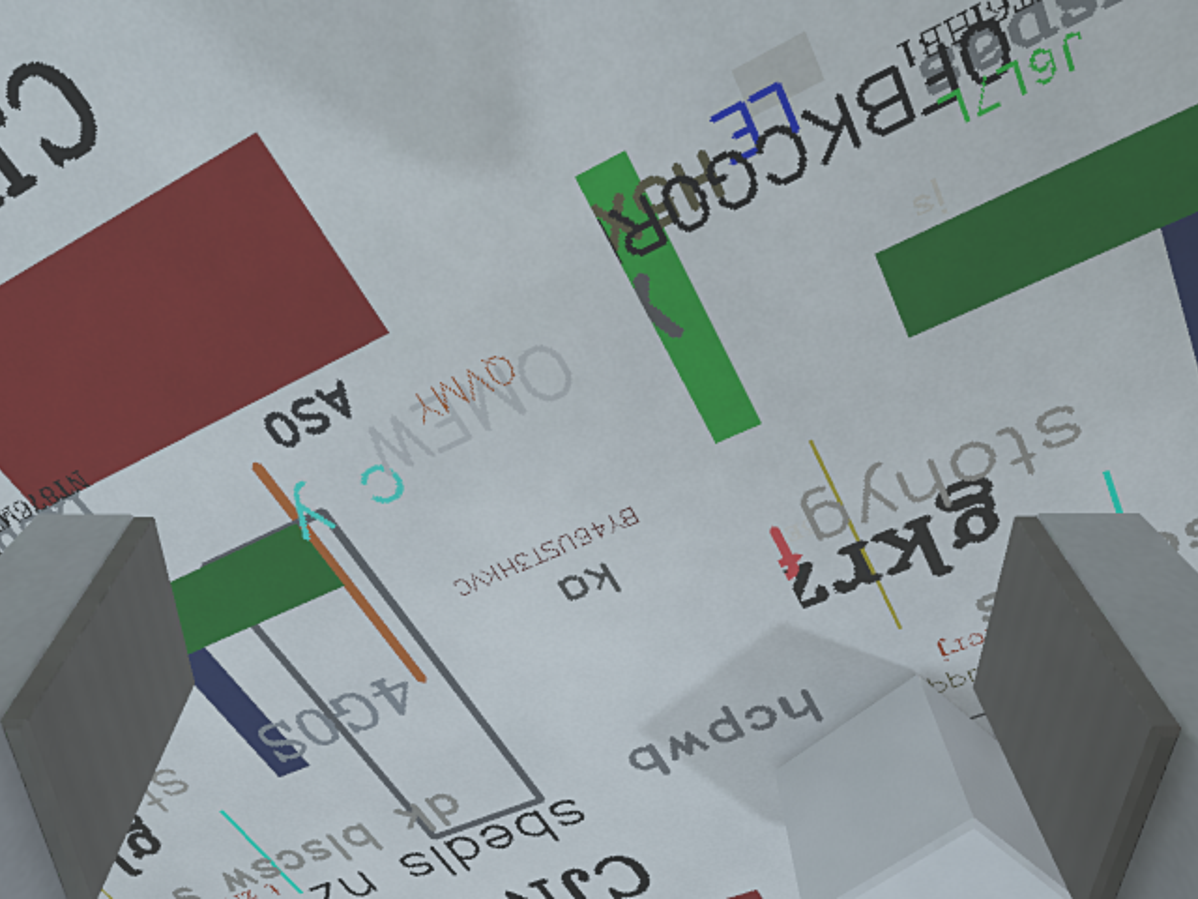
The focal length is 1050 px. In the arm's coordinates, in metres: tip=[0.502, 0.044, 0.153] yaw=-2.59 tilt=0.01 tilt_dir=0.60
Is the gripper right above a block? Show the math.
Block: at (912, 810)
Going straight down, the gripper lands at: (582, 318)
Error right in the image ~ 0.053 m
Error up in the image ~ -0.074 m
Image right, in the arm's axes = (cos(yaw), sin(yaw)) = (cos(-2.59), sin(-2.59)) = (-0.852, -0.524)
Image up, in the arm's axes = (-sin(yaw), cos(yaw)) = (0.524, -0.852)
Move = error right * image right + error up * image up = 0.053 * (-0.852, -0.524) + (-0.074) * (0.524, -0.852) = (-0.084, 0.035) m
Target = tip + move = (0.502, 0.044) + (-0.084, 0.035) = (0.418, 0.079) m
Distance to move = sqrt((-0.084)**2 + 0.035**2) = 0.091 m
Lined up (within 0.02 m)? 0.091 >= 0.02, so no
